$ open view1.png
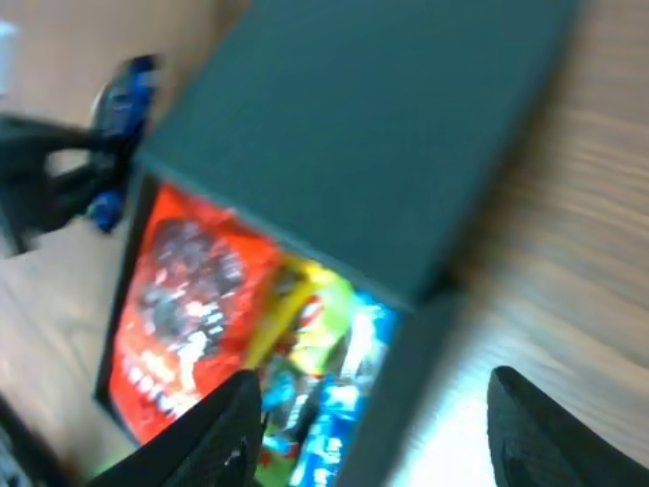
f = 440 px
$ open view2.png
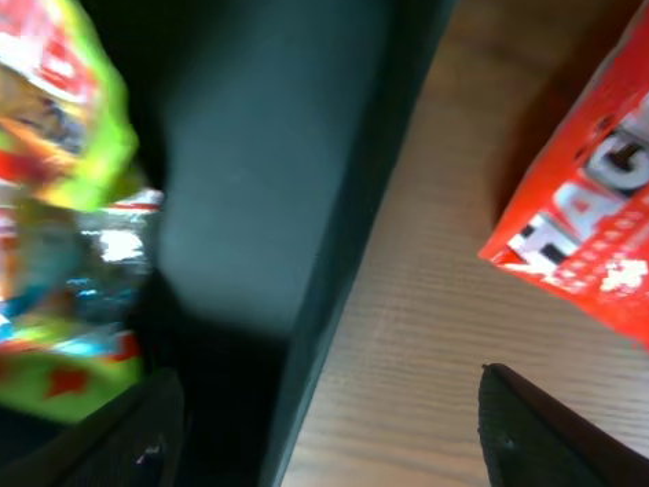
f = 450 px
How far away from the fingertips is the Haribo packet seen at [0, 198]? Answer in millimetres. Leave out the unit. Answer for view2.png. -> 121
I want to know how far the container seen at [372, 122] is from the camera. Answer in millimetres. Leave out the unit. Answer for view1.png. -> 224
